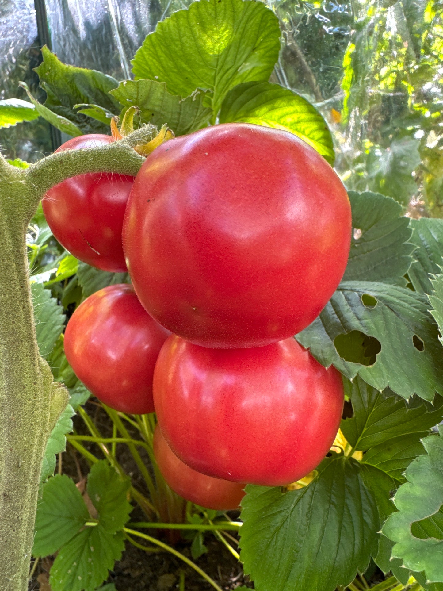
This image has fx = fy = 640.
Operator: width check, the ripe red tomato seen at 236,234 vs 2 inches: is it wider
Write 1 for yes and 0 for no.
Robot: 1
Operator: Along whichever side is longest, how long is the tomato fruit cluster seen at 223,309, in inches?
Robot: In real life, the tomato fruit cluster seen at 223,309 is about 5.0 inches long.
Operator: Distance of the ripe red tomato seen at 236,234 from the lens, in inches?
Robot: The ripe red tomato seen at 236,234 sits 7.7 inches from the camera.
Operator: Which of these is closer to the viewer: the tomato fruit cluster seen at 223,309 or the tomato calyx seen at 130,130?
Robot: Looking at the tomato fruit cluster seen at 223,309 and the tomato calyx seen at 130,130, what sits nearer the lens is the tomato fruit cluster.
